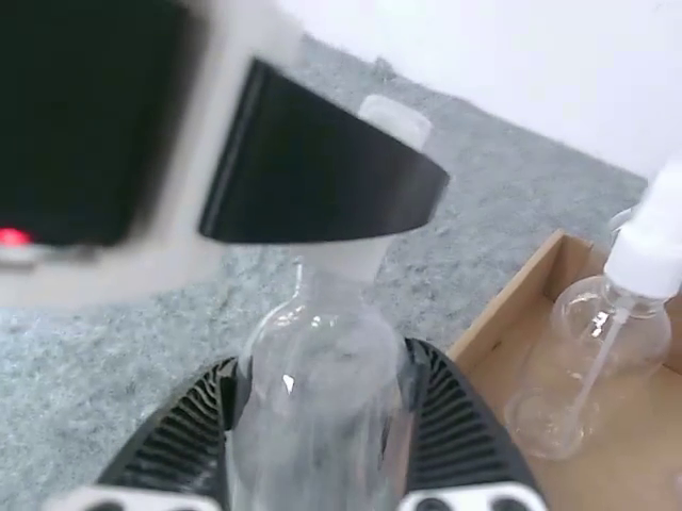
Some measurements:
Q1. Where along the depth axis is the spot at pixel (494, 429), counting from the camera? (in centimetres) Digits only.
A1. 9.2

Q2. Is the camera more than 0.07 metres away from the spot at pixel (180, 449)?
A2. yes

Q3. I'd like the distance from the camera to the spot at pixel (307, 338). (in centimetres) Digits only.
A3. 11.7

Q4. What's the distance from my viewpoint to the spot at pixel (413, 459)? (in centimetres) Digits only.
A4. 9.0

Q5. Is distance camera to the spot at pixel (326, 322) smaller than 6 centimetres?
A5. no

